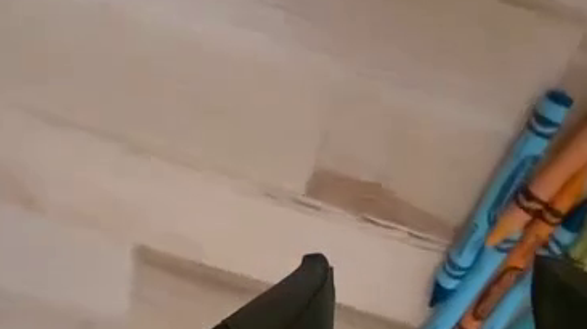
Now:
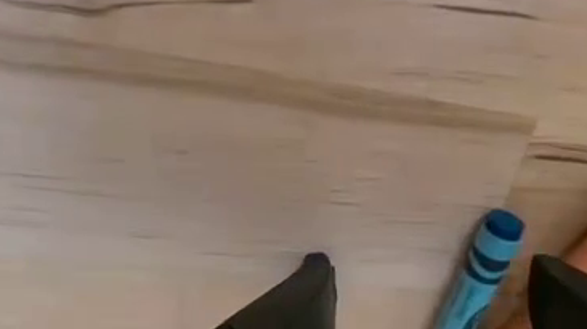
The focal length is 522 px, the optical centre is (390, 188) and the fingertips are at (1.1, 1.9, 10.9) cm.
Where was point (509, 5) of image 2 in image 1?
out of view
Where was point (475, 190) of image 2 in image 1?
[542, 63]
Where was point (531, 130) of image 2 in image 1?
out of view
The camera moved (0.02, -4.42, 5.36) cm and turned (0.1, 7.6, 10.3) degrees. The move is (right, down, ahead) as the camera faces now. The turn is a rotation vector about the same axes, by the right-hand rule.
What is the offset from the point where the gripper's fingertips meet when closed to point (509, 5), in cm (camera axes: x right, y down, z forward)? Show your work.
Same point in image 1: out of view, so can't triangulate
Estimated depth ≈ 8.9 cm
Right of the camera = (x − centre x) × depth / focal length = (509 − 390) × 8.9 / 522 = 2.0 cm
Down from the camera = (y − centre y) × depth / focal length = (5 − 188) × 8.9 / 522 = -3.1 cm
Offset = (right, down, depth) − fingertips = (2.0, -3.1, 8.9) − (1.1, 1.9, 10.9) = (0.9, -5.0, -2.0) cm
Would the fingertips close on that exact spot? no
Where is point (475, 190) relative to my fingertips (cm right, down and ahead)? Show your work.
Same point in image 1: (542, 63)
Lens distortion: small
With the camera's turn undone = (542, 63) rotated by (-0.1, -7.6, -10.3) degrees = (446, 49)
Parallax in y = 49 − 190 = -141 px
Pixels from centre = 49 − 188 = -139 px
Depth = (focal length × move down − pixels from centre × move ahead) / parallax = (522 × (-4.42) − (-139) × 5.36) / (-141) = (-2307.24 − (-745.04)) / (-141) = -1562.2 / (-141) = 11.1 cm
Right of the camera = (x − centre x) × depth / focal length = (475 − 390) × 11.1 / 522 = 1.8 cm
Down from the camera = (y − centre y) × depth / focal length = (190 − 188) × 11.1 / 522 = 0.0 cm
Offset = (right, down, depth) − fingertips = (1.8, 0.0, 11.1) − (1.1, 1.9, 10.9) = (0.7, -1.9, 0.2) cm
Would the fingertips close on that exact spot? maybe
